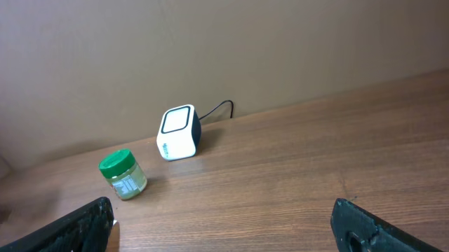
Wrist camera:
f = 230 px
If the green-lidded jar were pushed directly away from the centre of the photo, which way would it move in the image, right or left?
Answer:
left
If you stood in front of the camera, facing it, which way, left or right, would you turn your head to look straight at the green-lidded jar?
Answer:
right
With scissors working down from the picture's top, which of the green-lidded jar or the white barcode scanner do they reach first?
Answer:
the white barcode scanner
